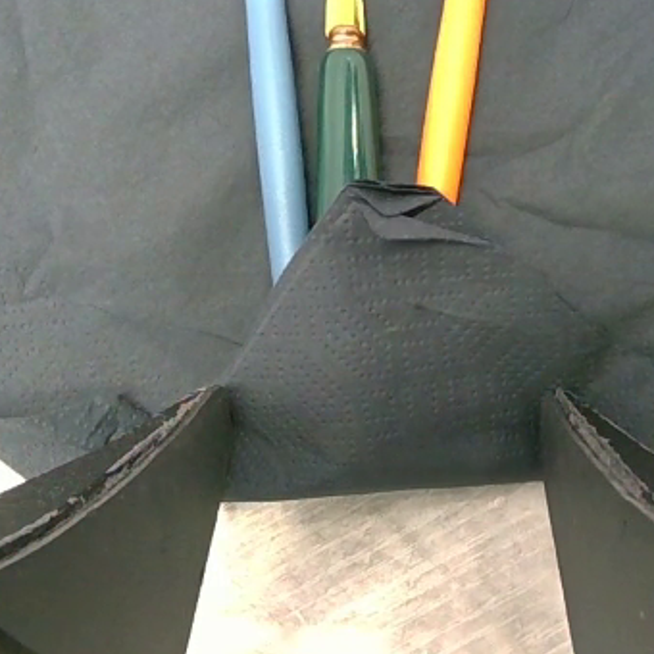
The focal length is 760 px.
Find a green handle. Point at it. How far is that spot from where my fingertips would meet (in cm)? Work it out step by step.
Where the fingertips would meet: pixel (387, 405), depth ≈ 14.9 cm
Green handle: pixel (347, 83), depth ≈ 14.8 cm
Forward = object depth − fingertip depth = 14.8 − 14.9 = -0.1 cm
Right of the fingertips ≈ -0.8 cm
Down from the fingertips ≈ -6.3 cm
Distance = √(forward² + right² + down²) = √((-0.1)² + (-0.8)² + (-6.3)²) = 6.4 cm
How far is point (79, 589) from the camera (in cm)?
8.3
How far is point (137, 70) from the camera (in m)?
0.156
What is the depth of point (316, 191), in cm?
15.3
